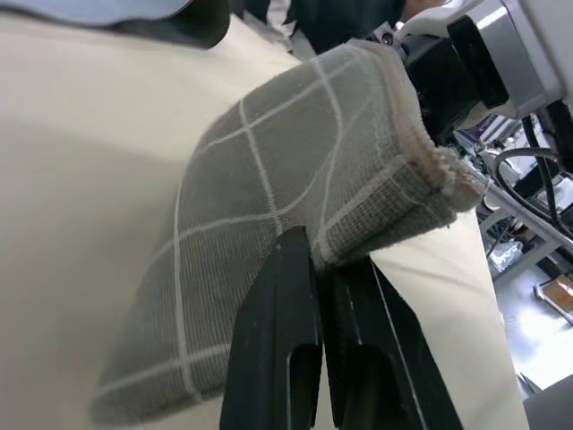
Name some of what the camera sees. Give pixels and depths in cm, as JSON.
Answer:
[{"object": "plaid fabric", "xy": [269, 189], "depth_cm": 11.9}]

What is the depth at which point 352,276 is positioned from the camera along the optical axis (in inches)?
2.59

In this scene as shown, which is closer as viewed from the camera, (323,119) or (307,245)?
(307,245)

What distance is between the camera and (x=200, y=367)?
8.7 centimetres

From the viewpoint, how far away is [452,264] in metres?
0.370

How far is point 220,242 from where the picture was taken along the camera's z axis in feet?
0.381

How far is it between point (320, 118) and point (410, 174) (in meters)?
0.066

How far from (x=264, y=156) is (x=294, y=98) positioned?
0.087 ft

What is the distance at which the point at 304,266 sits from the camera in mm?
67

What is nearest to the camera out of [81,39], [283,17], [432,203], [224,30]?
[432,203]

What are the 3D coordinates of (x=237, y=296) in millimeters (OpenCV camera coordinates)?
(-13, 22, 97)

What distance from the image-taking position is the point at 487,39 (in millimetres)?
134

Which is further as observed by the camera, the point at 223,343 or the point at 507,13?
the point at 507,13

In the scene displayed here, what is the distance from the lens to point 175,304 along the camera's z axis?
0.105 meters

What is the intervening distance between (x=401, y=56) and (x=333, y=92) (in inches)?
3.29

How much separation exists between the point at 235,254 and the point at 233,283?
0.011 meters

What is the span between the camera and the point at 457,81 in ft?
0.535

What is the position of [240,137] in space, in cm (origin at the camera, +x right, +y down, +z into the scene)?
(-1.8, -3.2, 14.5)
